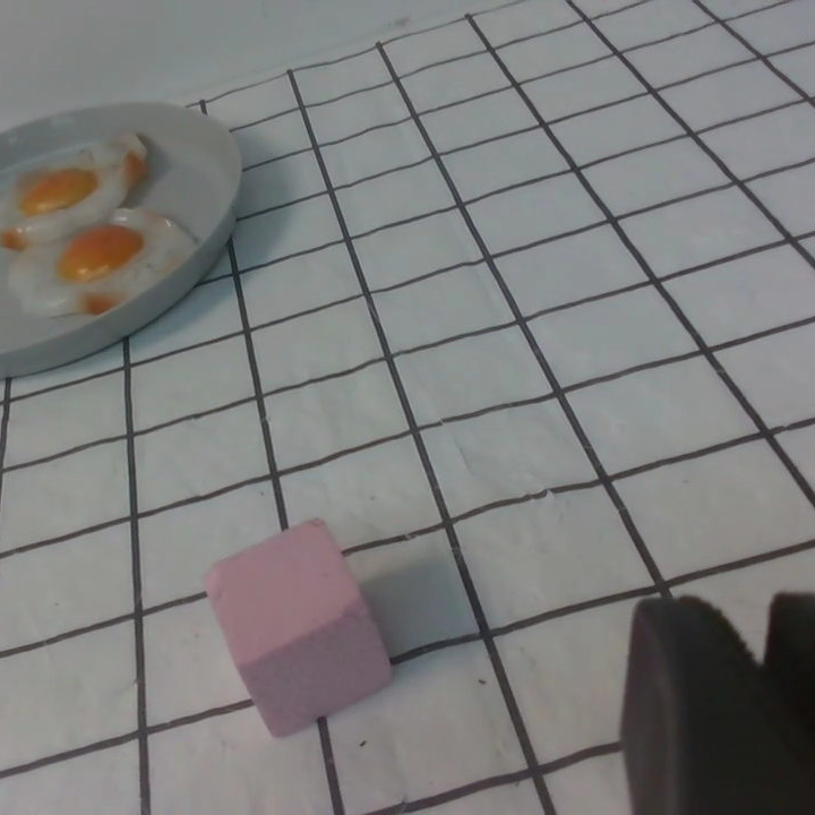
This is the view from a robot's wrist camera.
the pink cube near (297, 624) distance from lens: 24.4 cm
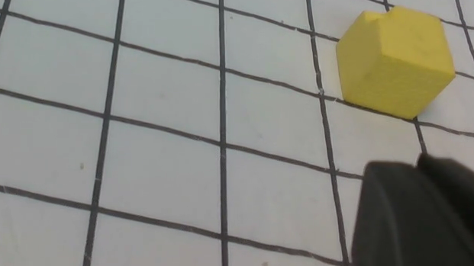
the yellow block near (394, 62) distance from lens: 28.8 cm
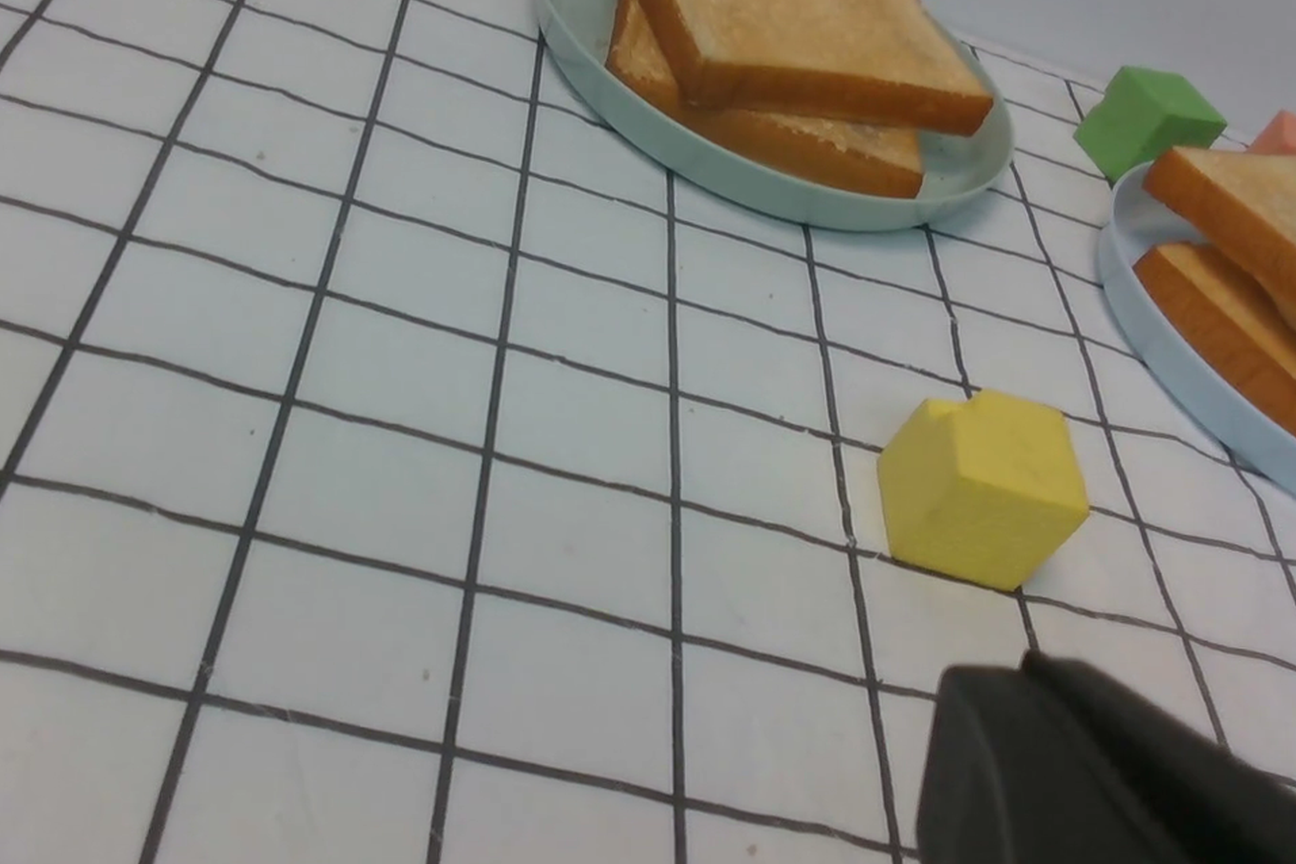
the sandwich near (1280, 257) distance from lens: 40.6 cm
